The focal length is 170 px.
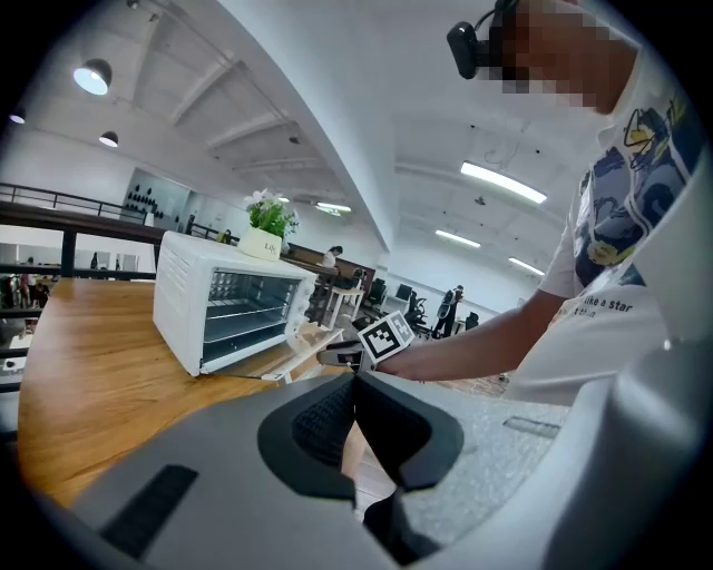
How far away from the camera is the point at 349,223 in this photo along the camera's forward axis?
531.9 centimetres

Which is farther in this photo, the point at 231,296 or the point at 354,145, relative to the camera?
the point at 354,145

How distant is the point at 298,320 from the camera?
60.5 centimetres

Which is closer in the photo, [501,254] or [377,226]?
[377,226]

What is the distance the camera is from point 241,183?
4.421 meters

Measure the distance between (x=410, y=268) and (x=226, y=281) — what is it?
5194 millimetres

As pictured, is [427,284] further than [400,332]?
Yes

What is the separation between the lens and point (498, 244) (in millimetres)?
4084

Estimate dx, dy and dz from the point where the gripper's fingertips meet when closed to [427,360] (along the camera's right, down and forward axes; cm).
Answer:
(12.8, 8.6, 17.7)

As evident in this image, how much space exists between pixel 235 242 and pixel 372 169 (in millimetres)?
3664

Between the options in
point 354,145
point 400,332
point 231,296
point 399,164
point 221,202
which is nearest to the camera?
point 400,332

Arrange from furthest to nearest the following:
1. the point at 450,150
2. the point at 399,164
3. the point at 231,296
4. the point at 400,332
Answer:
the point at 399,164 > the point at 450,150 > the point at 231,296 > the point at 400,332

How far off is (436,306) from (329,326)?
145.16 inches

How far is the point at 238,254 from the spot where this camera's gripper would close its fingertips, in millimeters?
411

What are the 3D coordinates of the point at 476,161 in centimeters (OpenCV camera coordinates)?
(205.2, -209.2, 208.8)

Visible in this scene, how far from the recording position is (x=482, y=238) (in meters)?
4.231

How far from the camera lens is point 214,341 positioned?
0.296 meters

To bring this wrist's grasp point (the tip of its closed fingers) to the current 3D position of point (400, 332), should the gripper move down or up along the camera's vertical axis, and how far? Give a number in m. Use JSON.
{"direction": "down", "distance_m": 0.029}

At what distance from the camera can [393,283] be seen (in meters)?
5.228

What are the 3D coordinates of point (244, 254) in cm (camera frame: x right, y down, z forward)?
(-30.0, -8.6, 41.0)

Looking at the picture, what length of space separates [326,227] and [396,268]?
8.649 feet

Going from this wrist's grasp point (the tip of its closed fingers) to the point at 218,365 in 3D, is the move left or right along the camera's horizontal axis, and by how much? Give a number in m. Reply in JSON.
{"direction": "left", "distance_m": 0.321}

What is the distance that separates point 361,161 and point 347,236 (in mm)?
3347

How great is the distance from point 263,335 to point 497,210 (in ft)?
15.105

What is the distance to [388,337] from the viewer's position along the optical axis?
0.284m

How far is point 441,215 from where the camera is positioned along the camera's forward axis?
412.5 cm

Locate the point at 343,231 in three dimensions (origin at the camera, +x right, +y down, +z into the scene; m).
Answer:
(-0.348, -1.788, 5.331)
